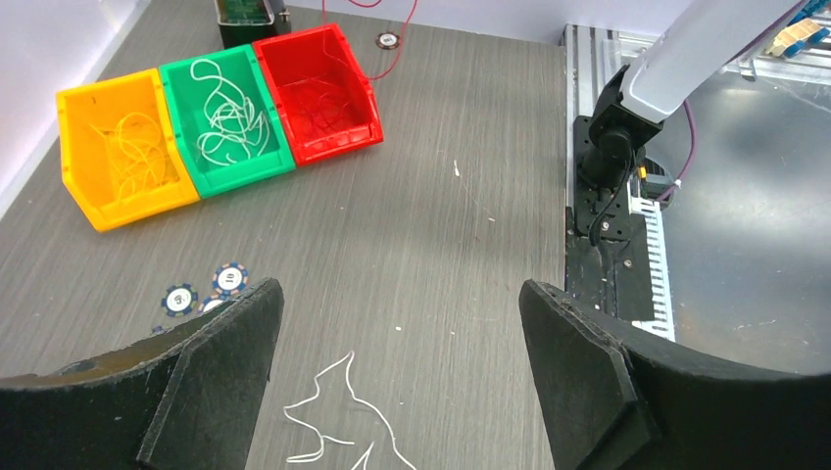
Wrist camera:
### How wide does the green bin seen at column 232, row 144 measure? No need to be exact.
~5 inches

### Is the yellow bin seen at column 128, row 183 nearer the camera than the red bin seen at column 316, row 78, or is it the reverse?
The yellow bin

### Tell me the distance from the camera to the green bin seen at column 232, row 144. No need to be exact.
~23 inches

